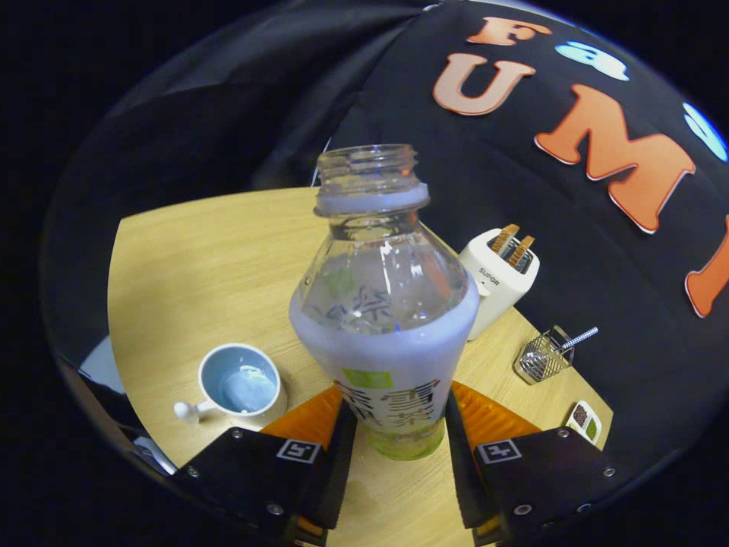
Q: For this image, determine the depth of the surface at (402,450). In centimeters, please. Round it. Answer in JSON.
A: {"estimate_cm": 12}
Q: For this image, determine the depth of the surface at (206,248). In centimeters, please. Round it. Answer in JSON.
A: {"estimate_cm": 39}
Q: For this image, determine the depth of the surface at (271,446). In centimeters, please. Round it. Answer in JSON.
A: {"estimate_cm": 7}
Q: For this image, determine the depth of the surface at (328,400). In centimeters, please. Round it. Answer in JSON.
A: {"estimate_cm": 12}
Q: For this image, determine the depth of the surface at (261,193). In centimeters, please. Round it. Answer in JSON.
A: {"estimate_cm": 61}
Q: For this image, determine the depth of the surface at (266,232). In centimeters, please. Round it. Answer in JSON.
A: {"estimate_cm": 48}
